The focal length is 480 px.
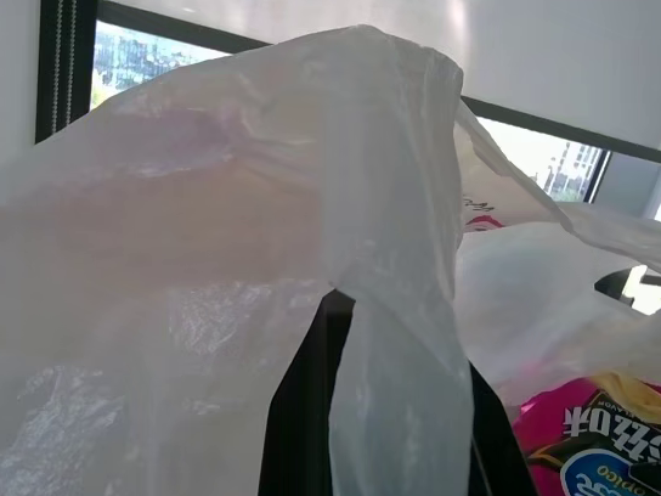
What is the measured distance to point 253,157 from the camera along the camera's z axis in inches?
5.09

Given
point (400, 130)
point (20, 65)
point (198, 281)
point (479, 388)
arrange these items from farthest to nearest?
point (20, 65), point (198, 281), point (400, 130), point (479, 388)

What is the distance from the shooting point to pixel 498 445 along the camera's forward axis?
66 mm

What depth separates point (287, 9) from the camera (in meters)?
0.775

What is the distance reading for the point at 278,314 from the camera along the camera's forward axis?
0.428 ft

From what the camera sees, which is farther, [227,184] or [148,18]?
[148,18]

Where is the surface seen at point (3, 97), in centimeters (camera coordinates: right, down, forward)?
(-45.8, -21.0, 65.3)

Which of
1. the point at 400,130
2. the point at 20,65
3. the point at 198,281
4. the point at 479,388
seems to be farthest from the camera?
the point at 20,65

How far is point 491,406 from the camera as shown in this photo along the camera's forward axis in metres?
0.071

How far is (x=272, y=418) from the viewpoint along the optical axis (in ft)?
0.225

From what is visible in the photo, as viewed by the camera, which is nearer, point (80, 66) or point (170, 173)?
point (170, 173)

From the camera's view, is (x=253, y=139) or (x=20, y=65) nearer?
(x=253, y=139)

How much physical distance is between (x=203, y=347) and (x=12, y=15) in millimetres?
703

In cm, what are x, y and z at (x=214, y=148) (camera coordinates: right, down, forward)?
(-3.1, -2.7, 12.9)

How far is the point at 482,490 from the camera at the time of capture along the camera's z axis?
0.205 ft

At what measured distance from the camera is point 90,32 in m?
0.659

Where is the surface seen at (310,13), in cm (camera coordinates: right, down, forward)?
(-3.4, -38.6, 79.3)

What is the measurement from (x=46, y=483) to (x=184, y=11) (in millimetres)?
738

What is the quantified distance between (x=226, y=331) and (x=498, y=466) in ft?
0.285

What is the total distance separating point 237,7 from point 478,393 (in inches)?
31.44

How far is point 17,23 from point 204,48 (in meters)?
0.254

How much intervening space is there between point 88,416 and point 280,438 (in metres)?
0.091

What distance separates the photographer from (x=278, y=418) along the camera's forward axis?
68 mm
